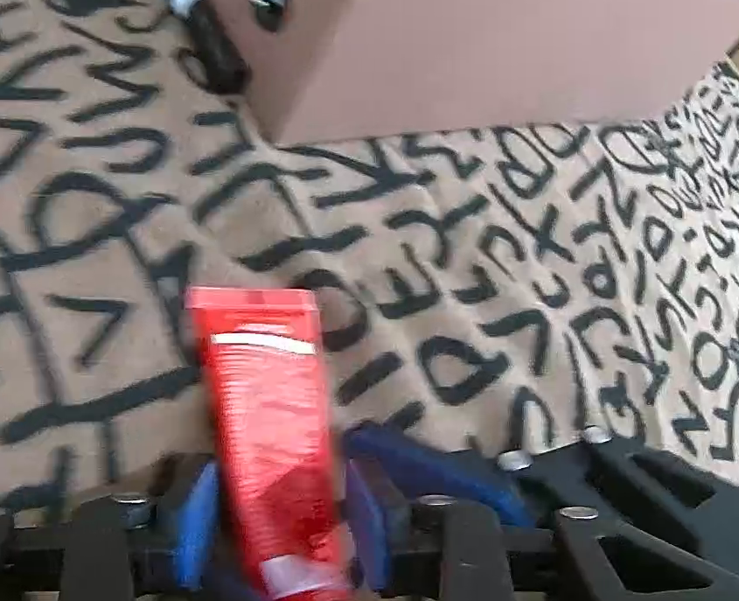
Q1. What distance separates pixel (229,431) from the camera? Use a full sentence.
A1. Along the camera's viewing axis, pixel (229,431) is 14.9 centimeters out.

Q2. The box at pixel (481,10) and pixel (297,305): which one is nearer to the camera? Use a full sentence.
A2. Between the box at pixel (481,10) and pixel (297,305), the lens is nearest to pixel (297,305).

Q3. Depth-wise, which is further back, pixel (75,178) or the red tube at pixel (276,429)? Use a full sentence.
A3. Comparing how far pixel (75,178) and the red tube at pixel (276,429) are from the camera, the farther is pixel (75,178).

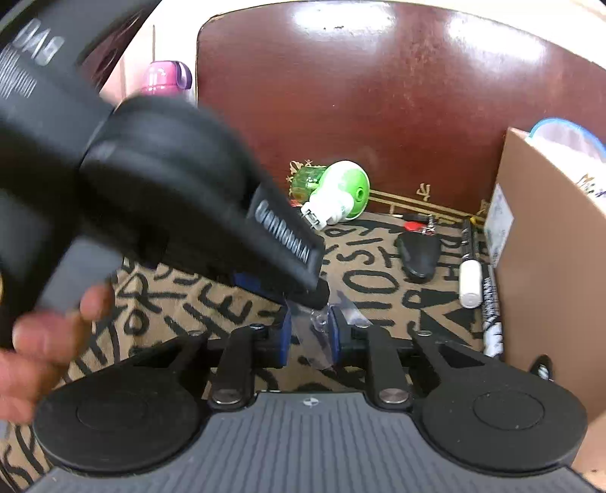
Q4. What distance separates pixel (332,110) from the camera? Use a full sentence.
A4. Along the camera's viewing axis, pixel (332,110) is 29.1 centimeters out.

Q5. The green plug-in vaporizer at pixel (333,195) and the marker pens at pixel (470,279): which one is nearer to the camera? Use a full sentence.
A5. Between the green plug-in vaporizer at pixel (333,195) and the marker pens at pixel (470,279), the lens is nearest to the marker pens.

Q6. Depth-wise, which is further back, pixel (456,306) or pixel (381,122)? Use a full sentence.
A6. Comparing how far pixel (456,306) and pixel (381,122) are from the camera, the farther is pixel (381,122).

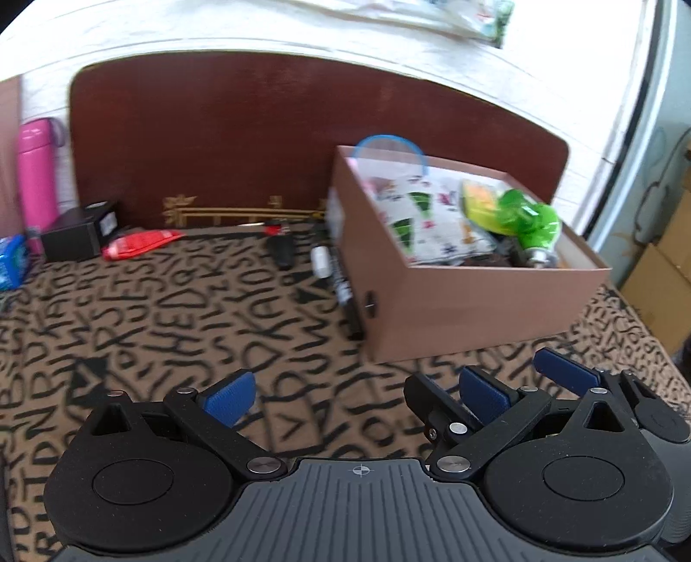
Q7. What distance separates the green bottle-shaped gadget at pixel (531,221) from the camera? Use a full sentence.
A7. Along the camera's viewing axis, the green bottle-shaped gadget at pixel (531,221) is 32.2 centimeters out.

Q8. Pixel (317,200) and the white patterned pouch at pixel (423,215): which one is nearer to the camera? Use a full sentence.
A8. Between pixel (317,200) and the white patterned pouch at pixel (423,215), the lens is nearest to the white patterned pouch at pixel (423,215).

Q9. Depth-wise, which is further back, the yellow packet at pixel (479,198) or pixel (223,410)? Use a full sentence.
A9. Comparing how far the yellow packet at pixel (479,198) and pixel (223,410) are from the camera, the farther is the yellow packet at pixel (479,198).

